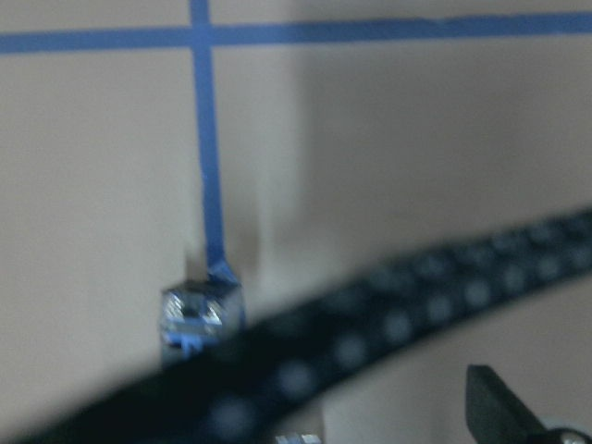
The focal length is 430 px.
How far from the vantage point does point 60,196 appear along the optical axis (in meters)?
0.221

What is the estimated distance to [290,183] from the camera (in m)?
0.215

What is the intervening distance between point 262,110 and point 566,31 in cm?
14.8

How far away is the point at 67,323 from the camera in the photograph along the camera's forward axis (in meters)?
0.229

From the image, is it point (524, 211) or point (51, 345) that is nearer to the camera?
point (524, 211)

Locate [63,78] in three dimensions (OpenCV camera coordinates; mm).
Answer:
(-117, -73, 214)

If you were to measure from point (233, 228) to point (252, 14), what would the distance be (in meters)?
0.105

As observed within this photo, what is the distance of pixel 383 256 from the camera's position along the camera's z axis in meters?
0.217

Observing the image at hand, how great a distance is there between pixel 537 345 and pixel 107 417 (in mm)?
206

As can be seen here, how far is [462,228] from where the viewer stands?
0.213 m

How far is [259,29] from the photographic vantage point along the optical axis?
0.678 feet

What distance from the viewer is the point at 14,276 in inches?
8.97

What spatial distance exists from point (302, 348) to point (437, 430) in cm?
9.9

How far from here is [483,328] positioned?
0.220 metres

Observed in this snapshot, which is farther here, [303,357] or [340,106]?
[340,106]

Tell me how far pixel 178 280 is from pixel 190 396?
0.102 metres

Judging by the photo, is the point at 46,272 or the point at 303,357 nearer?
the point at 303,357

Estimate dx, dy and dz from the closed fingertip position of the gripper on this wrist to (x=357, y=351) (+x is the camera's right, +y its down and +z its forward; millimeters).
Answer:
(15, 2, 37)

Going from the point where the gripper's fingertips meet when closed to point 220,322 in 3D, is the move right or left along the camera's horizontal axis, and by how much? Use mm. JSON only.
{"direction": "left", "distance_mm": 49}

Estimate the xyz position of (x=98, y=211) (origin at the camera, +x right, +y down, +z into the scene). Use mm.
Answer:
(-103, -6, 221)

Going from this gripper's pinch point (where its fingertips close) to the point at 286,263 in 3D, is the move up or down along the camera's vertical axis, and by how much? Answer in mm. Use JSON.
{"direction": "up", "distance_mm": 37}

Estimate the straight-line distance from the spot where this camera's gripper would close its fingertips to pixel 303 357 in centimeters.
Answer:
2.6

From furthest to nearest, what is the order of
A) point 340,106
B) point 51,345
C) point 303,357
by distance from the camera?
1. point 51,345
2. point 340,106
3. point 303,357

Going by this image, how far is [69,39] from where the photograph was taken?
0.211 metres

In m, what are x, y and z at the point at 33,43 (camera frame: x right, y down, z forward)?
(-0.132, -0.089, 0.212)

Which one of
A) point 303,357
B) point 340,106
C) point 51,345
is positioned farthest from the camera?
point 51,345

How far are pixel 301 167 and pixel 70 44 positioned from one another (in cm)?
12.9
